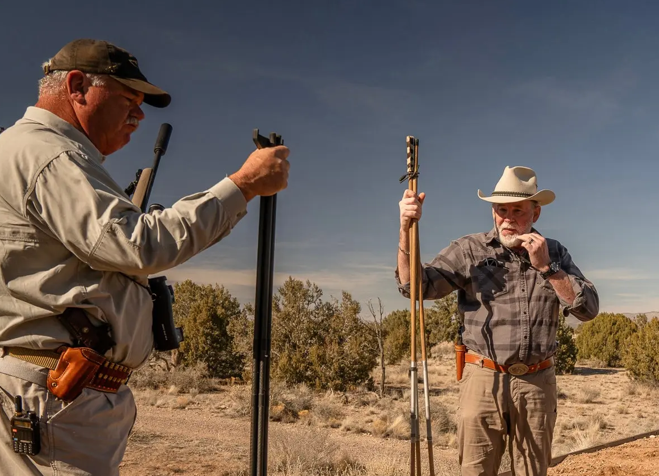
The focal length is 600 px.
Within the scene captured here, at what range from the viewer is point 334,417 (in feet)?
48.8

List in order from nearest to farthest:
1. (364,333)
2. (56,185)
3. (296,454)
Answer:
1. (56,185)
2. (296,454)
3. (364,333)

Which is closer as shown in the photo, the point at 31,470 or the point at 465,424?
the point at 31,470

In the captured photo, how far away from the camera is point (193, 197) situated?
178cm

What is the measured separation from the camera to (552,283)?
11.4 feet

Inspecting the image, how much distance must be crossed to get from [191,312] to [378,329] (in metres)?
7.58

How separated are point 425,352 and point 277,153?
1.76 meters

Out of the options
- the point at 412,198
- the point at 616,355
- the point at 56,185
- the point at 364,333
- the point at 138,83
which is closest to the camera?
the point at 56,185

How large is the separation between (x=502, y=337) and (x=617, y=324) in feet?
103

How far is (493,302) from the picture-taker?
3.63 metres

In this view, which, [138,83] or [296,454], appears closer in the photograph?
[138,83]

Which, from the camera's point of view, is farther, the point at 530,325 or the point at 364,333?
the point at 364,333

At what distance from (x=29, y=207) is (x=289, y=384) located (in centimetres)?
1717

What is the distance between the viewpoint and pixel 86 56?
6.42ft

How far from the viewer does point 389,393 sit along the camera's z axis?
18.9 m

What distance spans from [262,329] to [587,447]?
728 cm

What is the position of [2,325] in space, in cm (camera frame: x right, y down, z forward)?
(-96, 26, 176)

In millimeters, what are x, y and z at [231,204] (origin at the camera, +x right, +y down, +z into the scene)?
(-297, -100, 1811)

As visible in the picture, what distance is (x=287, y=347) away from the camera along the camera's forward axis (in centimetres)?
1894

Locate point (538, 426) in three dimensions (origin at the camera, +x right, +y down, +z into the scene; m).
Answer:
(1.22, 1.10, 3.48)

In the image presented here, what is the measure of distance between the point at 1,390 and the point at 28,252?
16.4 inches

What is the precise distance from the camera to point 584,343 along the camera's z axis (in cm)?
3289

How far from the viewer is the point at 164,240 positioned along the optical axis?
1.68 metres
